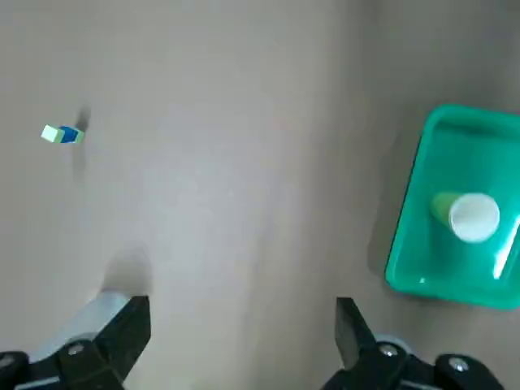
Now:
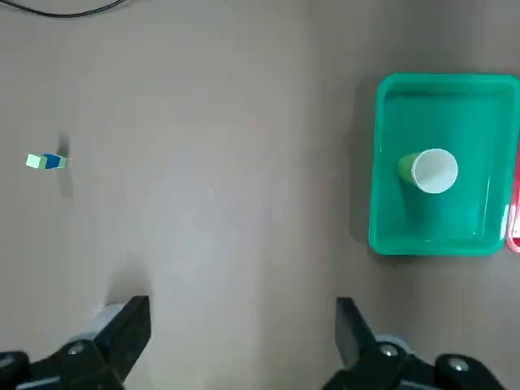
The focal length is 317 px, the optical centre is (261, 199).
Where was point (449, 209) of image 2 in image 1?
[476, 255]
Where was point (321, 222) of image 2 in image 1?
[340, 246]
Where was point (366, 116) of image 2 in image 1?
[409, 144]
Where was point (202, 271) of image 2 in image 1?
[207, 276]
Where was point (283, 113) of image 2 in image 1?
[321, 125]
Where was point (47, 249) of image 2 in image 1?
[49, 225]
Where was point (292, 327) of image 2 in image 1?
[289, 348]
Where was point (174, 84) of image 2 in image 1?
[210, 74]
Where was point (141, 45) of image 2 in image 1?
[183, 26]
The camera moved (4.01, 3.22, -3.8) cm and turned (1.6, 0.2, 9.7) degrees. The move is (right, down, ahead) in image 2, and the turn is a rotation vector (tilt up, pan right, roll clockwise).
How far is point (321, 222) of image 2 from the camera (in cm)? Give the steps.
In image 1: (340, 246)
Lens distortion: small
Without the rotation = (340, 246) rotated by (-1.6, -0.2, -9.7) degrees = (347, 241)
Shift in x = 347 - 321 = 26 px
Pixels from centre = 347 - 261 = 86 px
Depth = (focal length * move right - pixels from centre * move ahead) / shift = (317 * 4.01 - 86 * (-3.8)) / 26 = (1271.17 - (-326.8)) / 26 = 1597.97 / 26 = 61.5 cm
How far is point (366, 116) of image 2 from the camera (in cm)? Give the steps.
In image 1: (409, 144)
Lens distortion: small
Without the rotation = (409, 144) rotated by (-1.6, -0.2, -9.7) degrees = (396, 129)
Shift in x = 396 - 366 = 30 px
Pixels from centre = 396 - 261 = 135 px
Depth = (focal length * move right - pixels from centre * move ahead) / shift = (317 * 4.01 - 135 * (-3.8)) / 30 = (1271.17 - (-513)) / 30 = 1784.17 / 30 = 59.5 cm
